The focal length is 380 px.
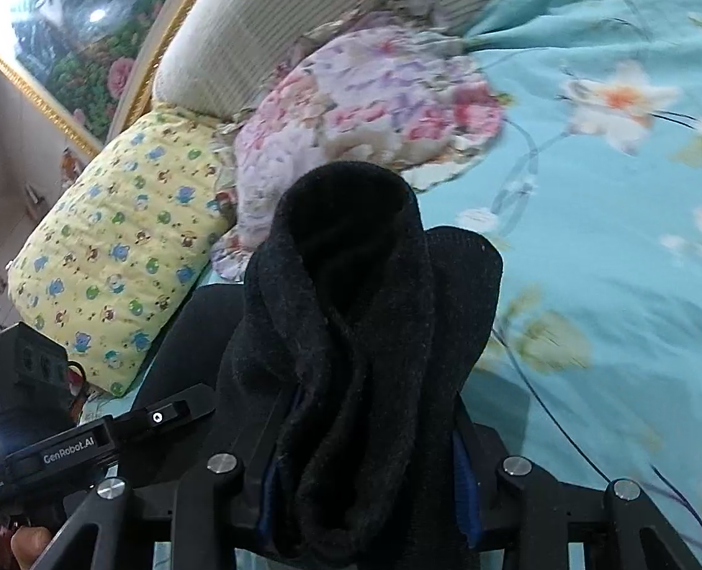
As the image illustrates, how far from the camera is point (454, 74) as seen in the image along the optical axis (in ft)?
1.215

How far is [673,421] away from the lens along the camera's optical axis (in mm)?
105

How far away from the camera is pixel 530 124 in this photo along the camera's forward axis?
294 millimetres

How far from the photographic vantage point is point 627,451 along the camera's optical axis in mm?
114

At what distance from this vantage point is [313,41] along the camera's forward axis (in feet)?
1.482

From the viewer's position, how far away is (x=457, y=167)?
1.096 feet

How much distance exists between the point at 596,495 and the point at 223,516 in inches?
3.16

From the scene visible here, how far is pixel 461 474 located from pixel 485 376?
12.8 centimetres

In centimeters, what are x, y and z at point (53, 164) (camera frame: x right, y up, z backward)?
(-156.9, 64.0, -147.4)

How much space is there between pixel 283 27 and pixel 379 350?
542 millimetres

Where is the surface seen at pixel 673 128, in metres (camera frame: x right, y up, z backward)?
(0.219, 0.110, -0.174)

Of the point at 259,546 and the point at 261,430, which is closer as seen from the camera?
the point at 259,546

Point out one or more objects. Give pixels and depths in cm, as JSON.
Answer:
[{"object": "flowered pillow", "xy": [365, 96], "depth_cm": 39.4}]

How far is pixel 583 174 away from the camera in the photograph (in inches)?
8.93

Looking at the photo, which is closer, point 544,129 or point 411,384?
point 411,384

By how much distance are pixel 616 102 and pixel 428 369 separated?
283 millimetres

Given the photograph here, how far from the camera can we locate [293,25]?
45.1cm
